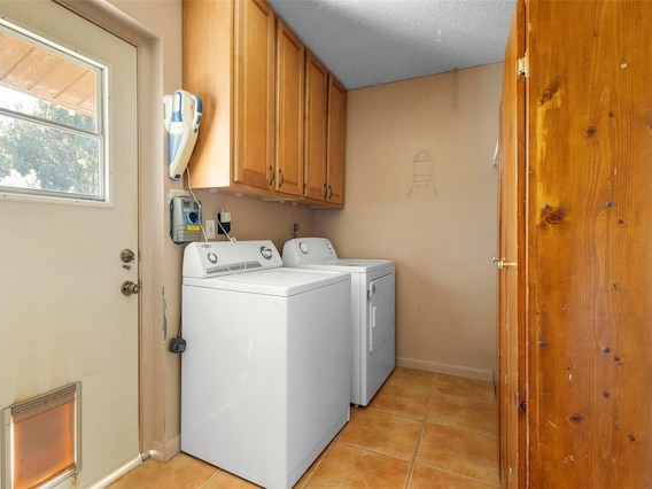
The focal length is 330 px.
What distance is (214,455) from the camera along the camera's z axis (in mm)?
1569

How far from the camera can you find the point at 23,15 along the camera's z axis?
3.80ft

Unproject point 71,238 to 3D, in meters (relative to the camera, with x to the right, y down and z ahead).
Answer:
(-1.02, -0.03, 1.31)

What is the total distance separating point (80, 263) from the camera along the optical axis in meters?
1.35

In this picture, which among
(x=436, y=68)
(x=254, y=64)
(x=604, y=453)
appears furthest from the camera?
(x=436, y=68)

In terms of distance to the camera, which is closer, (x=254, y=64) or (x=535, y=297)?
(x=535, y=297)

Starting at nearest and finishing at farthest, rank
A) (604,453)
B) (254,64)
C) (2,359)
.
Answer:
(604,453) < (2,359) < (254,64)

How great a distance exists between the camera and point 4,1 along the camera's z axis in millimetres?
1108

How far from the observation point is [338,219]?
3.03 m

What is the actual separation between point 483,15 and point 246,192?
1.69 m

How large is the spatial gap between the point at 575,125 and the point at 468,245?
1.89 metres

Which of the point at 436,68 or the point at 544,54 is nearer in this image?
the point at 544,54

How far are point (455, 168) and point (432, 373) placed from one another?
1.65m

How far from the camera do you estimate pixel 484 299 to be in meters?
2.55

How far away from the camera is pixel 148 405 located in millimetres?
1626

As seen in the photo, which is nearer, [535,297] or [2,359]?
[535,297]

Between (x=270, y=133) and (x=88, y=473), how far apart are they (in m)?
1.81

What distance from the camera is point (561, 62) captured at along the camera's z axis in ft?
2.62

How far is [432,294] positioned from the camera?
271cm

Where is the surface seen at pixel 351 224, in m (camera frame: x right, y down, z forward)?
(0.23, -0.18, 2.98)

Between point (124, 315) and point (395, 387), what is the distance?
1850 millimetres

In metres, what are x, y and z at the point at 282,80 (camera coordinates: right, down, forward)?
(-0.26, -0.99, 2.00)

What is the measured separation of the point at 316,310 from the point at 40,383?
1.10 metres
